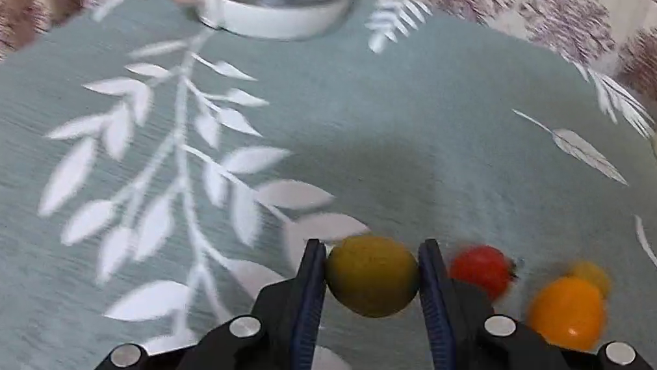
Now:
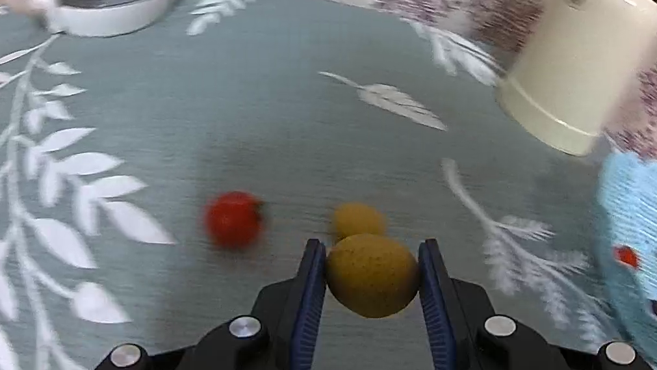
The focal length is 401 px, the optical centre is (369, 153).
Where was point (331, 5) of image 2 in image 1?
[496, 35]
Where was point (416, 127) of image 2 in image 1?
[604, 180]
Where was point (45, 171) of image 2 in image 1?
[234, 198]
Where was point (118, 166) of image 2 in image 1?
[329, 200]
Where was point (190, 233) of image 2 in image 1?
hidden
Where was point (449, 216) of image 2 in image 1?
[642, 275]
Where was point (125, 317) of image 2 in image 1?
out of view
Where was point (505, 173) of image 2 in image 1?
out of view
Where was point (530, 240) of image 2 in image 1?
out of view
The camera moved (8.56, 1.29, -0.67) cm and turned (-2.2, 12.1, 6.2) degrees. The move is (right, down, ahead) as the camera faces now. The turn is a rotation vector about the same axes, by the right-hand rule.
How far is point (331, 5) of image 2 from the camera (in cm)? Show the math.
Match in image 1: (496, 35)
Lens distortion: too large to triangulate
Estimated depth ≈ 45.9 cm
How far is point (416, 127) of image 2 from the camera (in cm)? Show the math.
Match in image 1: (604, 180)
Lens distortion: too large to triangulate
Estimated depth ≈ 31.2 cm
